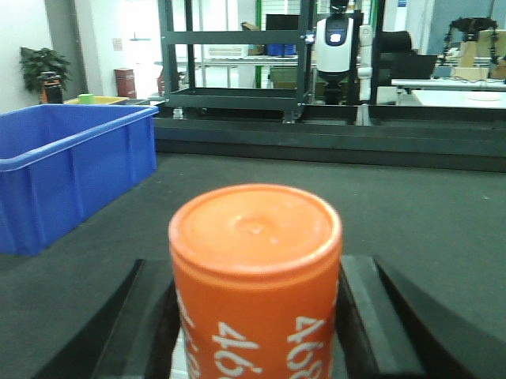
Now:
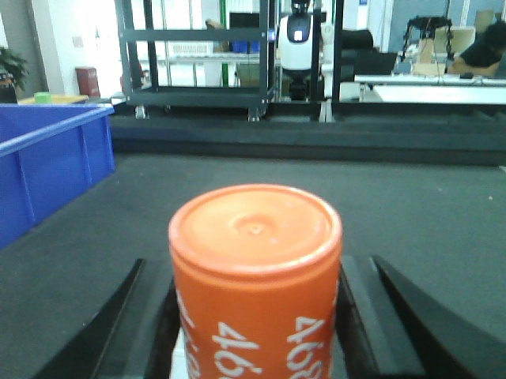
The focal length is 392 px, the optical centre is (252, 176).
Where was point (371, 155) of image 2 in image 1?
[412, 161]
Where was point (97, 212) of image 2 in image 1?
[140, 209]
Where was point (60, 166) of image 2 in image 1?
[107, 165]
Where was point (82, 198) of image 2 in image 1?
[126, 196]
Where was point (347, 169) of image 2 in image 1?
[387, 174]
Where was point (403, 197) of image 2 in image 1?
[447, 204]
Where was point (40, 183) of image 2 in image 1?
[89, 180]
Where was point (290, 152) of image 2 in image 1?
[328, 156]
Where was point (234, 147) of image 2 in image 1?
[271, 149]
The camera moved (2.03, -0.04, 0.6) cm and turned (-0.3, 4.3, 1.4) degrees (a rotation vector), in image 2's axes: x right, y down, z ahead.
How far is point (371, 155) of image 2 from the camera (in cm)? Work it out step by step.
Match in image 1: (412, 161)
Lens distortion: small
Corrected for the turn = (412, 161) rotated by (0.3, -4.3, -1.4) degrees = (378, 156)
Disparity in x = 378 - 371 = 7 px, too small to triangulate
Depth ~ 104.8 cm
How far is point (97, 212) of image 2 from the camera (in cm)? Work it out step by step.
Match in image 1: (140, 209)
Lens distortion: small
Corrected for the turn = (140, 209) rotated by (0.3, -4.3, -1.4) degrees = (108, 211)
Disparity in x = 108 - 97 = 11 px
Pixels from centre = 108 - 252 = -144 px
Depth = (focal length * move right - pixels from centre * move ahead) / disparity = (392 * 2.03 - (-144) * 0.6) / 11 = (795.76 - (-86.4)) / 11 = 882.16 / 11 = 80.2 cm
